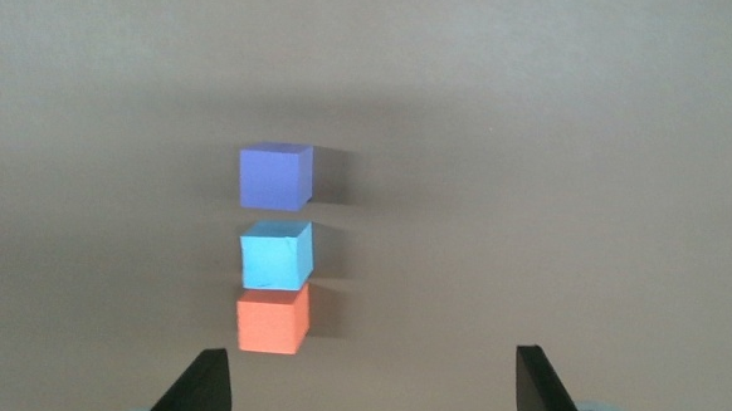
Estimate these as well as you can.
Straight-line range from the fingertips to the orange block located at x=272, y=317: 406mm.
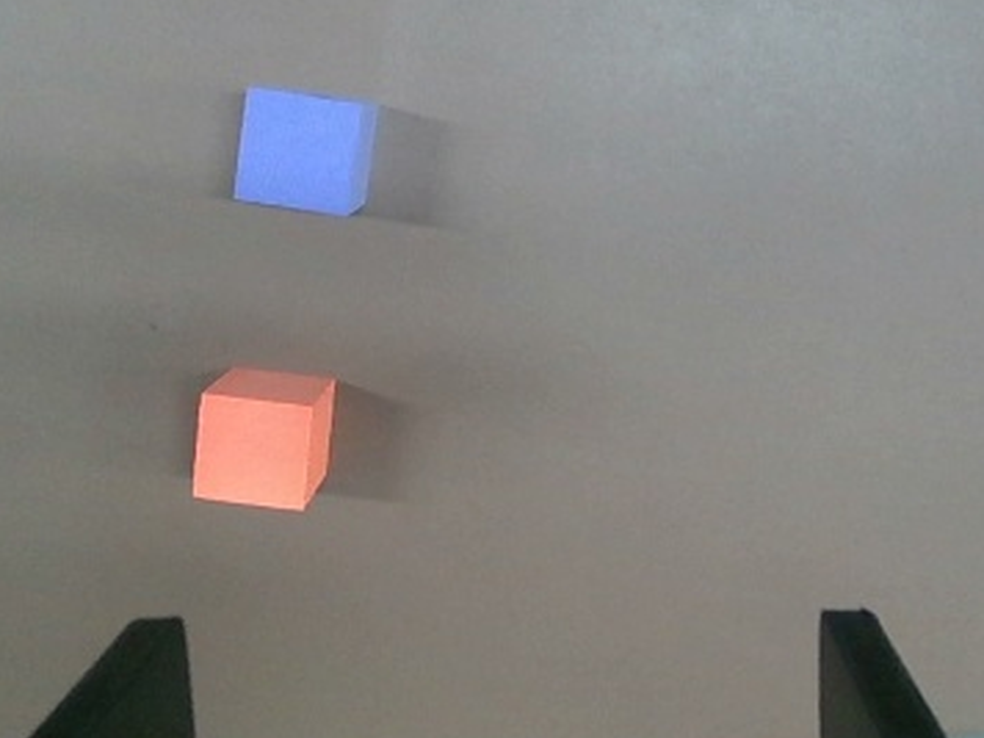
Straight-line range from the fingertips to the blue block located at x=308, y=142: 429mm.
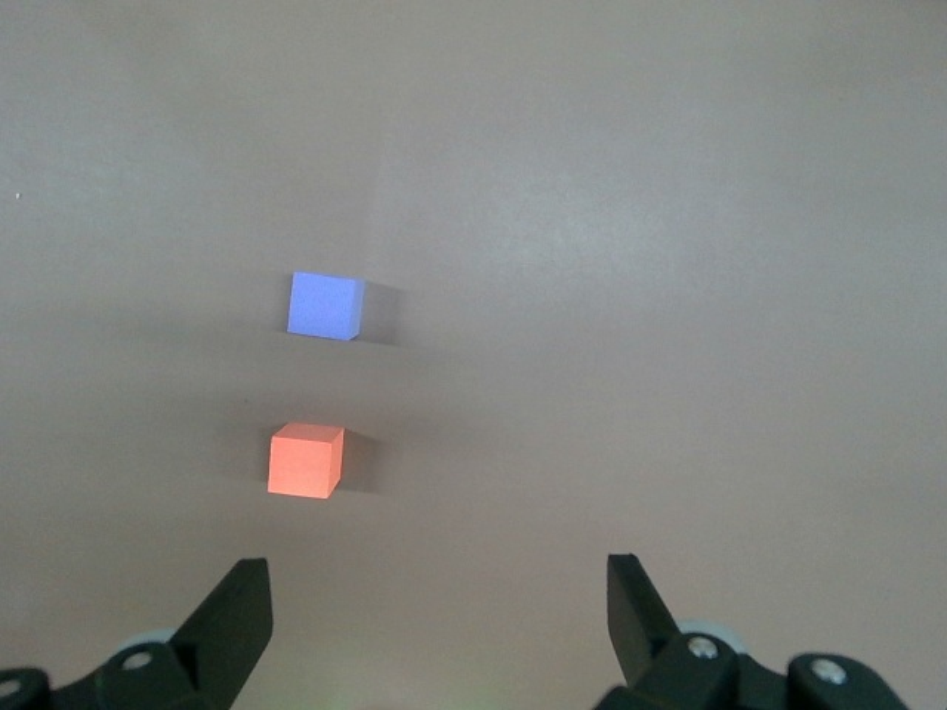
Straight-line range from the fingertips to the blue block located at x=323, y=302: 431mm.
